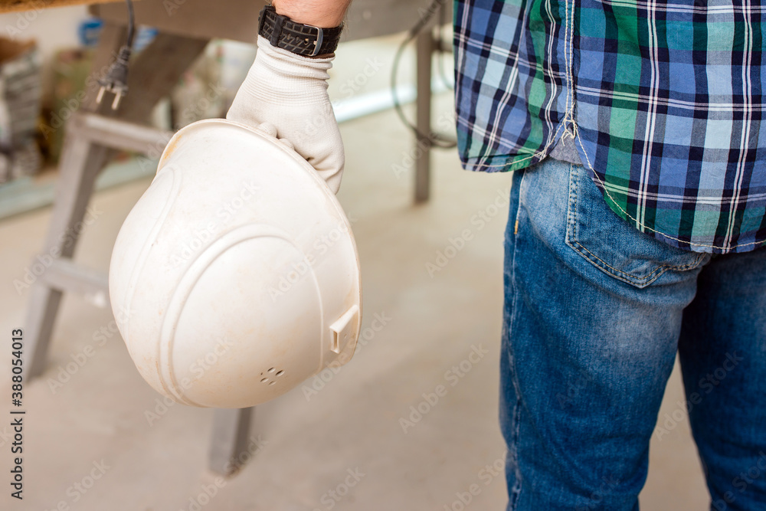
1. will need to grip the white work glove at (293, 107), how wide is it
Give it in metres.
0.082 metres.
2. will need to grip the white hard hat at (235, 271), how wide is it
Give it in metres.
0.212 metres.
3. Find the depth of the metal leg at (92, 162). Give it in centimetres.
128.7 centimetres.
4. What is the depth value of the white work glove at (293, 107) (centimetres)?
75.9 centimetres.
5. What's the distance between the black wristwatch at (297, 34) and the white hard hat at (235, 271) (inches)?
7.7 inches.
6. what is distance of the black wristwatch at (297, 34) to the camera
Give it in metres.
0.729 metres.
